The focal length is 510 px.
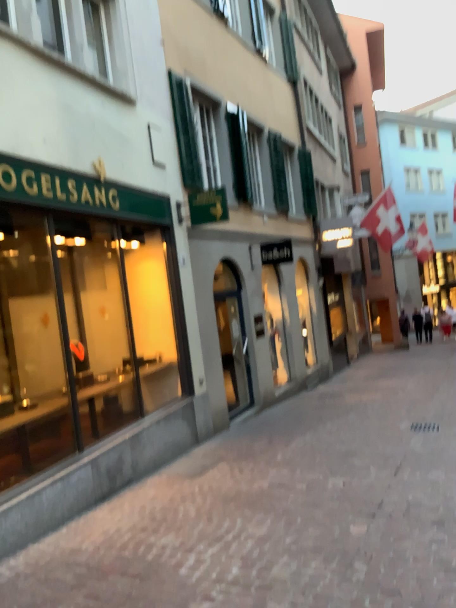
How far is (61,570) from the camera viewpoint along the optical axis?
3350mm

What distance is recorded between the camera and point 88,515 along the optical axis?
4340 millimetres

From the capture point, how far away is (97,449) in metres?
4.75

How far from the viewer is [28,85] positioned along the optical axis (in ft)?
14.0

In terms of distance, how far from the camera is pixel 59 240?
4.70 meters

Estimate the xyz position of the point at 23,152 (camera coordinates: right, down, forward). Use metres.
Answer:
(-1.68, -1.20, 4.21)

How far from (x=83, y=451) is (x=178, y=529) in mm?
1371

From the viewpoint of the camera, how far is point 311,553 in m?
3.23

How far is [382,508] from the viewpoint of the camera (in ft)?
12.7

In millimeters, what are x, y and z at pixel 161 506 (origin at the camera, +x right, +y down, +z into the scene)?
(-563, 1795, 4371)

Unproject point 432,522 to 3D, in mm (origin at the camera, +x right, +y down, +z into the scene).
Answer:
(1438, 1577, 3557)

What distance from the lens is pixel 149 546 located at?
3588 mm

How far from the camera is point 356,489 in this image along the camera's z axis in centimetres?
433

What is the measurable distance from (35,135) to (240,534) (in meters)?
3.56
